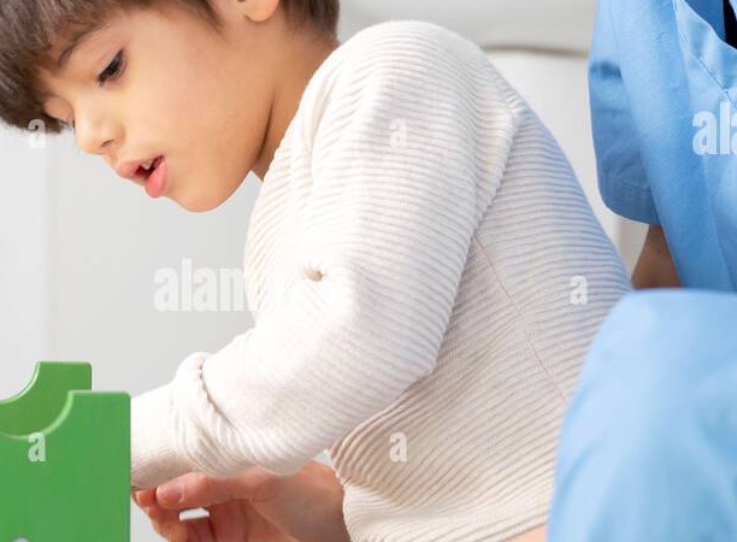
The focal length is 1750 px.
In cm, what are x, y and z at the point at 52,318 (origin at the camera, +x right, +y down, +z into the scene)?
(-50, 7, 273)

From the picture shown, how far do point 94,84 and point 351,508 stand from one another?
0.30 metres

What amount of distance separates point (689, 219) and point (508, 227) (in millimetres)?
145

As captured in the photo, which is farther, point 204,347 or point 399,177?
point 204,347

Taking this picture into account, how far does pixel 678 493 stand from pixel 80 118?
0.55 meters

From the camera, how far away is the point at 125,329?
2794 mm

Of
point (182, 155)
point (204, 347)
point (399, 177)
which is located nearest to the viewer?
point (399, 177)

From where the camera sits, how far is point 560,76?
241 centimetres

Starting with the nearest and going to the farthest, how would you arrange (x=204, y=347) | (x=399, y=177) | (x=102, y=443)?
(x=102, y=443)
(x=399, y=177)
(x=204, y=347)

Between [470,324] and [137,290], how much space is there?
1.91m

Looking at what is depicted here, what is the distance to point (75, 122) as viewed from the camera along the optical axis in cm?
108

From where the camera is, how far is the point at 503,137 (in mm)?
957

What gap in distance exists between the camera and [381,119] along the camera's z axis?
0.92m

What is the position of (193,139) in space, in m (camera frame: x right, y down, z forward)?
(-0.11, -0.08, 1.06)

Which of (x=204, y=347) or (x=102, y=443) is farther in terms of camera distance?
(x=204, y=347)

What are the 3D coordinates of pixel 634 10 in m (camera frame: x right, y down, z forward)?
(0.16, -0.16, 1.09)

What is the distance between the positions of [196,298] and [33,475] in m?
2.12

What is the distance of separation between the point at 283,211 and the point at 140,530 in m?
1.84

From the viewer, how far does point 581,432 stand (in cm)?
65

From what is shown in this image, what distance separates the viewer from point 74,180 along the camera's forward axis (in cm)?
274

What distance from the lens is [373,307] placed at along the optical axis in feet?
2.83

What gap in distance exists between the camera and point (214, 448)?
0.90 m
